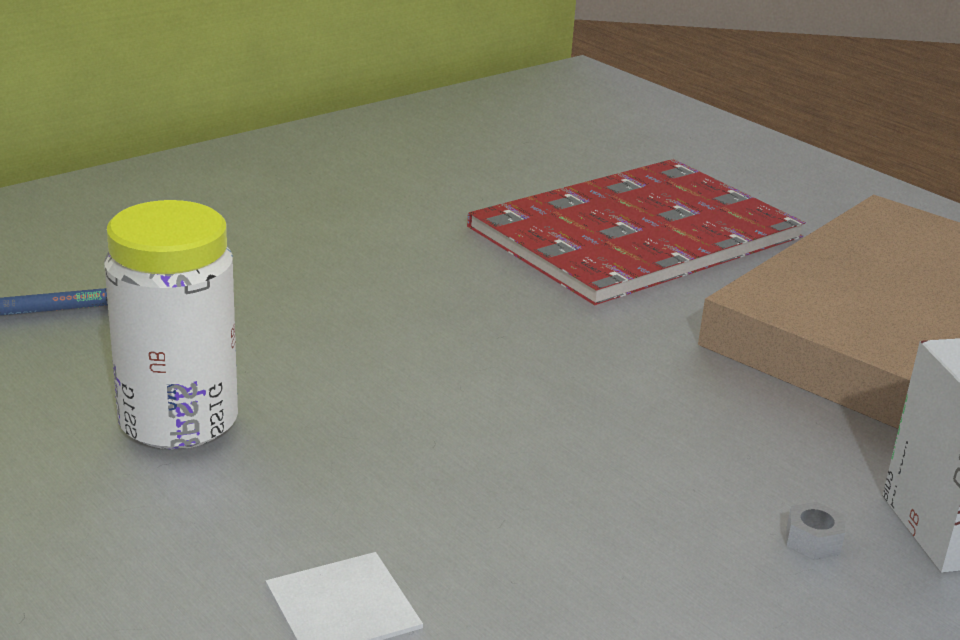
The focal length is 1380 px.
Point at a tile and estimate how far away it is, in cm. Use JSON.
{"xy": [344, 601], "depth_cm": 61.3}
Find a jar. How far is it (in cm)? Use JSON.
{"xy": [172, 323], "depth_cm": 67.1}
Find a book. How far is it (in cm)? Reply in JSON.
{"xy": [634, 229], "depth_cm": 95.4}
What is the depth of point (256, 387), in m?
0.770
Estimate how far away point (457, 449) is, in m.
0.727
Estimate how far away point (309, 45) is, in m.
1.145
